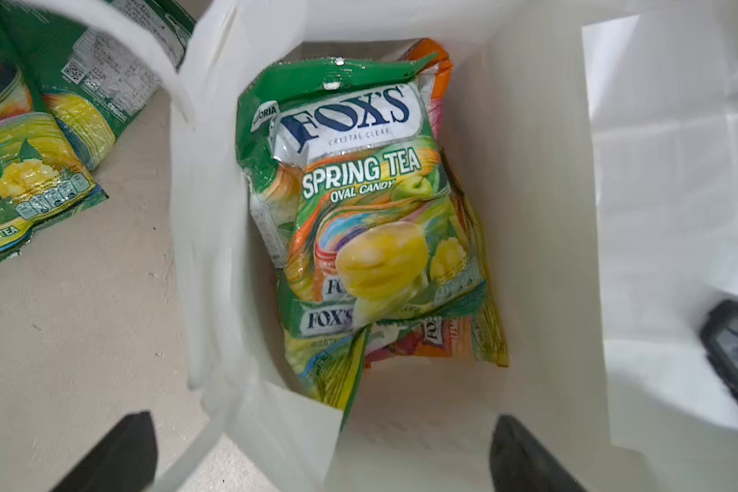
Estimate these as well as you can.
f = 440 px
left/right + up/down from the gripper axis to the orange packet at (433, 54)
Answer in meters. Right by 0.055 meters; up by 0.044 meters
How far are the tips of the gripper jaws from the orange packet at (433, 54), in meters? Roughly 0.181 meters
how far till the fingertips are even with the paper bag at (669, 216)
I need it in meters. Roughly 0.069 meters
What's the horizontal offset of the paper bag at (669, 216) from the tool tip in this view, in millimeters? Right by 119 millimeters
